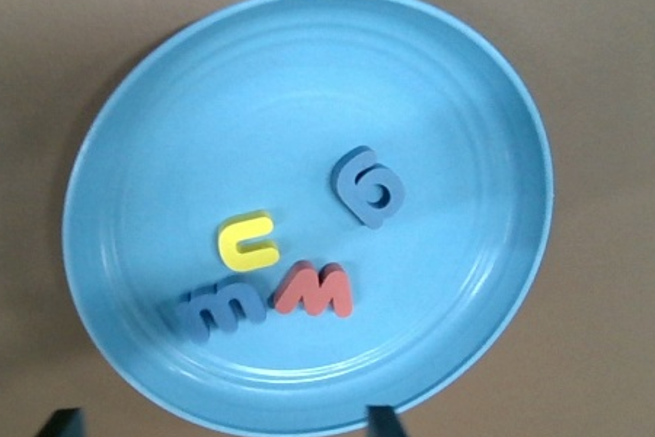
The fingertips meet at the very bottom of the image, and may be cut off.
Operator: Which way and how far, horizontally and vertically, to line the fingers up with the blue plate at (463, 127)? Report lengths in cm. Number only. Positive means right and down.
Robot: 9.3, -8.8
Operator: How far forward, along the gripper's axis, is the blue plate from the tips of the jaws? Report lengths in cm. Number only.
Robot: 7.5
